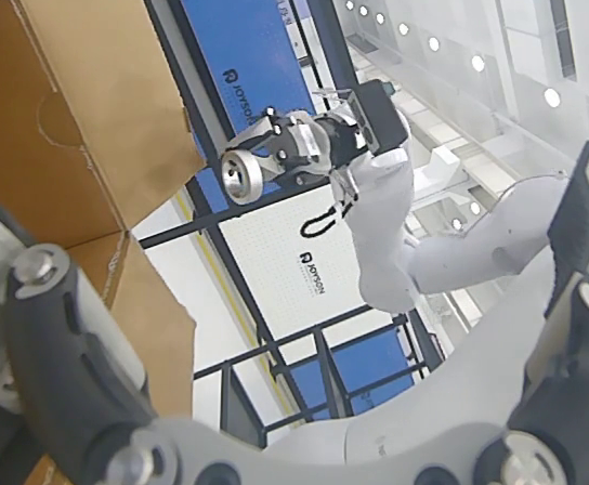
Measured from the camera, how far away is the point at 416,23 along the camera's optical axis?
7272 mm

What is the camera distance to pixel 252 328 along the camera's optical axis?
396.4cm

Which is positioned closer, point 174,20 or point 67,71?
point 67,71

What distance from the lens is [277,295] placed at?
3.83 metres

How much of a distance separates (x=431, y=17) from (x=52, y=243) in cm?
766.7

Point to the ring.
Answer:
[236,175]

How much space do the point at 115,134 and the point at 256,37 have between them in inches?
107.27

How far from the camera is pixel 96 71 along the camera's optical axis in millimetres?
448

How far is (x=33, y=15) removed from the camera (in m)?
0.39

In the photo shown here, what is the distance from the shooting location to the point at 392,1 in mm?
7217

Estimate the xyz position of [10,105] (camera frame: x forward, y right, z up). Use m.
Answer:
(0.419, -0.232, 0.110)

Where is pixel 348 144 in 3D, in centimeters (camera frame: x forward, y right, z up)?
(55.4, 5.8, 10.4)

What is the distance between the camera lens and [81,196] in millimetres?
468

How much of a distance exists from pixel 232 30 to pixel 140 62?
267.0cm

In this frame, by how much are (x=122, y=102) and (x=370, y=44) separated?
7616 millimetres

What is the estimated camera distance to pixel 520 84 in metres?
6.16
